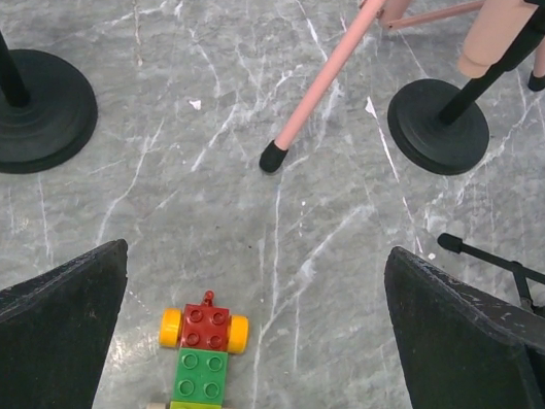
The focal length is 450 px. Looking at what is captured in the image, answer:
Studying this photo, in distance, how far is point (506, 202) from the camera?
0.451m

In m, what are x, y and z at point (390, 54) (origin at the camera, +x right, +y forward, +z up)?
(0.133, 0.495, 0.169)

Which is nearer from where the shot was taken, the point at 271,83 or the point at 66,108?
the point at 66,108

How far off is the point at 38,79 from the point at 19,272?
6.34 inches

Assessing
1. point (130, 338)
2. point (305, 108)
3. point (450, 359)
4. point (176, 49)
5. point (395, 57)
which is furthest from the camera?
point (395, 57)

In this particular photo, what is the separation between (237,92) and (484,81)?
22.5cm

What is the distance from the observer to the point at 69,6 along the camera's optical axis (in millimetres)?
427

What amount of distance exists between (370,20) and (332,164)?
13.8 centimetres

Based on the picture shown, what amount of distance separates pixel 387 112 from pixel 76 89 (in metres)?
0.300

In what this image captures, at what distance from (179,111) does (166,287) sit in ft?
0.534

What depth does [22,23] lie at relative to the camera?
409 mm

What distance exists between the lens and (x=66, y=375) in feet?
0.351

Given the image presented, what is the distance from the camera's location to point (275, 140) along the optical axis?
38.6 cm

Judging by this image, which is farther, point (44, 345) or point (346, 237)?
point (346, 237)

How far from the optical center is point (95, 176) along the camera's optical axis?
1.207ft

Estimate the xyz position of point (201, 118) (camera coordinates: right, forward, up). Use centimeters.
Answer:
(-6.6, 41.1, 7.9)

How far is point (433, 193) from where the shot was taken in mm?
436

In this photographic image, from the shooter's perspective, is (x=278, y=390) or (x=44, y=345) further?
(x=278, y=390)

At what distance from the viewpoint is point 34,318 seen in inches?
3.61

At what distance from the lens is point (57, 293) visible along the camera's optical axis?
0.101 meters

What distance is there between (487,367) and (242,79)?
0.396 m

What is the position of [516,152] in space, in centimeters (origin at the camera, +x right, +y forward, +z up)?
(26.6, 48.1, 5.6)

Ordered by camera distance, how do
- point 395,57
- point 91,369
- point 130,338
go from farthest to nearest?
point 395,57, point 130,338, point 91,369
